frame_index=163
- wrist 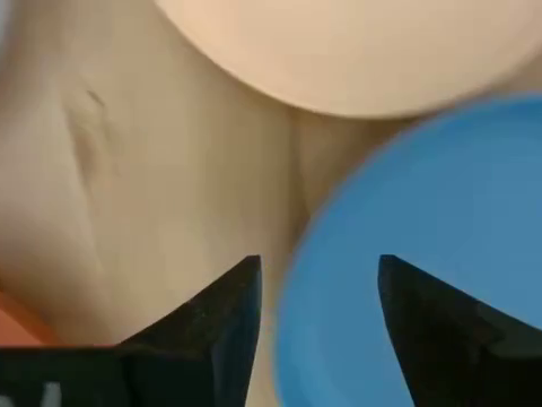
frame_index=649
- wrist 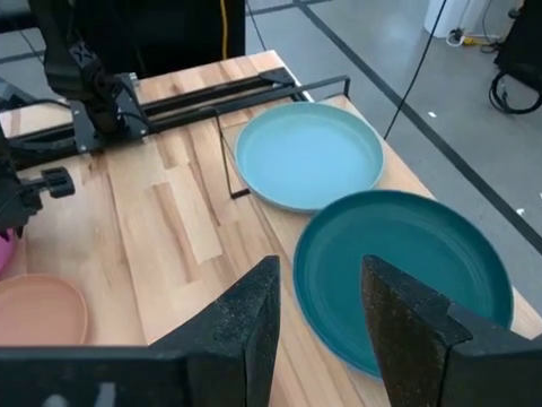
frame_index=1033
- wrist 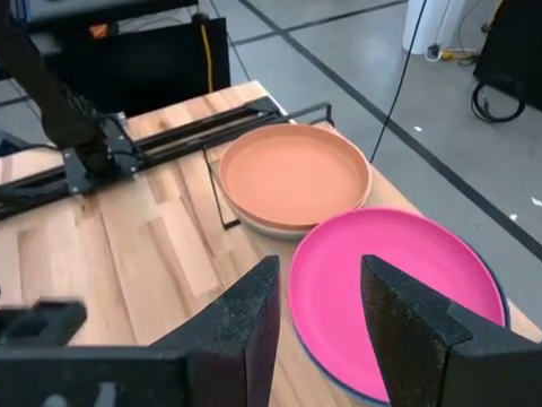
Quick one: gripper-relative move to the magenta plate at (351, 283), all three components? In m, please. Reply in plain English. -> Move the gripper 0.048 m right, 0.141 m down and 0.212 m forward.
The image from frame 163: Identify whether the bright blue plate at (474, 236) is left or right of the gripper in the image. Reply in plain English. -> That's right.
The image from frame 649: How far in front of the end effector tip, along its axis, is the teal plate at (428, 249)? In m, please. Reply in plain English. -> 0.235 m along the approach axis.
